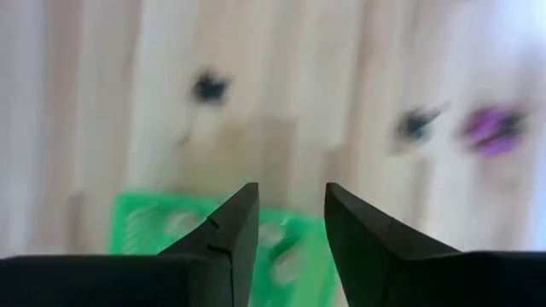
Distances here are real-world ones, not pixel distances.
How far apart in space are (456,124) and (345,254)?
230 mm

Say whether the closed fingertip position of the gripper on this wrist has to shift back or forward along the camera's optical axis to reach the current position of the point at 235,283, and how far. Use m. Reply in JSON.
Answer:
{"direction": "back", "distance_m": 0.049}

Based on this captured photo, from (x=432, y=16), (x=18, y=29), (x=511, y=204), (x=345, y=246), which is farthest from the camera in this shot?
(x=511, y=204)

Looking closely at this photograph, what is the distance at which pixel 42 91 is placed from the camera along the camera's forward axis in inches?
8.32

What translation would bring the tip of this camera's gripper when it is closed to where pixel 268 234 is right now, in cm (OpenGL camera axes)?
(-1.2, -5.0, -11.9)

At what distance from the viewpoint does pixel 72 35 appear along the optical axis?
21.1 centimetres

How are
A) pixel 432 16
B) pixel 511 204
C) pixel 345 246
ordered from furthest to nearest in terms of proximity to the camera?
pixel 511 204 > pixel 432 16 > pixel 345 246

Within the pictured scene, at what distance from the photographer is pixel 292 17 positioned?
22.8 cm

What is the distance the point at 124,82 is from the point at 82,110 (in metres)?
0.040

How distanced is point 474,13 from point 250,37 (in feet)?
0.668

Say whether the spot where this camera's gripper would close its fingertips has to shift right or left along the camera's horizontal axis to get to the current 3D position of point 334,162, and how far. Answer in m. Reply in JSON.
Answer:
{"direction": "right", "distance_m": 0.046}

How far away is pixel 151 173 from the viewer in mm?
225

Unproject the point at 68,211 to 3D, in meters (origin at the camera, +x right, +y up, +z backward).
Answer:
(-0.161, -0.048, -0.220)

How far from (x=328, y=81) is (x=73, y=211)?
23.5 cm

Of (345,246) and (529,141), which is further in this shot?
(529,141)

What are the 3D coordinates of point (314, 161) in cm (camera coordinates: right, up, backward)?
(3.9, -0.9, -23.9)

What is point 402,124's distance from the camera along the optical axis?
0.245m

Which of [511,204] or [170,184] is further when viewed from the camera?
[511,204]

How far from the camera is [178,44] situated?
0.220 m

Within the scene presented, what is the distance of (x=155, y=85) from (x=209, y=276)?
0.209 m

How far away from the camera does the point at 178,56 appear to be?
22.1cm

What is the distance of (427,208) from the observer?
25.4 centimetres

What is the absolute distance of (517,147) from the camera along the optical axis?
0.259m

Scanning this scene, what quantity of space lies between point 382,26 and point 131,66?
0.694 ft

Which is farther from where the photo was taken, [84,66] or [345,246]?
[84,66]

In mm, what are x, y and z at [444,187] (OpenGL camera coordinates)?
(162, -33, -254)

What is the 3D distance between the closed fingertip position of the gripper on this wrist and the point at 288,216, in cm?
13.2
